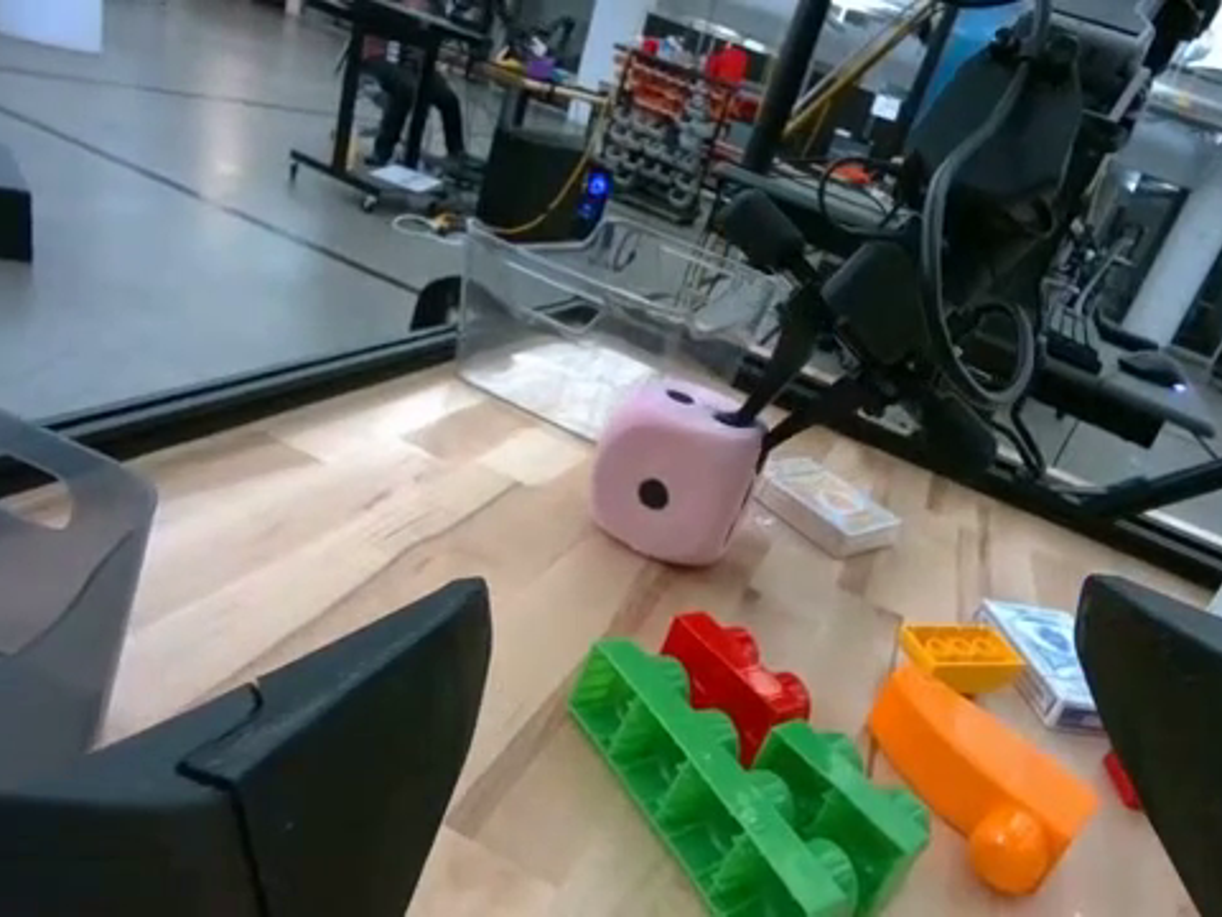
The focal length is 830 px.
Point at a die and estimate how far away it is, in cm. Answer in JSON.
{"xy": [675, 475], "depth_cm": 42.8}
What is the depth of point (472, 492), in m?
0.450
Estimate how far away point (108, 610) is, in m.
0.223
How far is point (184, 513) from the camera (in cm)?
35.7
